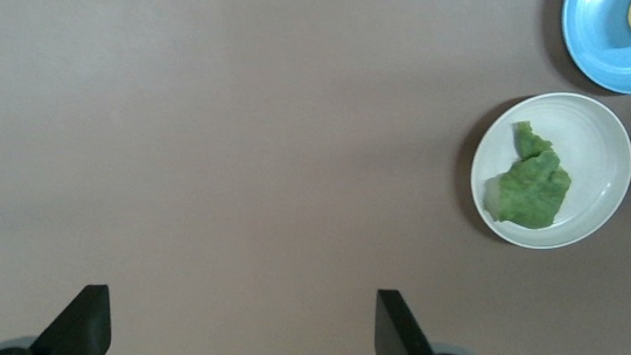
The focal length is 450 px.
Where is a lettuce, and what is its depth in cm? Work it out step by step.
Position in the image: (527, 189)
Opposite edges: (511, 222), (549, 140)
Apparent size = √((549 - 511)² + (222 - 140)²) = 90 px
Real size ≈ 11.1 cm
Distance from the camera = focal length × real size / apparent size = 450 × 11.1 / 90 = 55.5 cm
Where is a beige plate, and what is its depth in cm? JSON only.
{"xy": [595, 141], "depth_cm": 56.0}
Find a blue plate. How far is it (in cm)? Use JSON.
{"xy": [595, 19], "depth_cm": 52.7}
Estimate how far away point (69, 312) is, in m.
0.13
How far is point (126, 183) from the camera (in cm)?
57.1
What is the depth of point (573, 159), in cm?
56.7
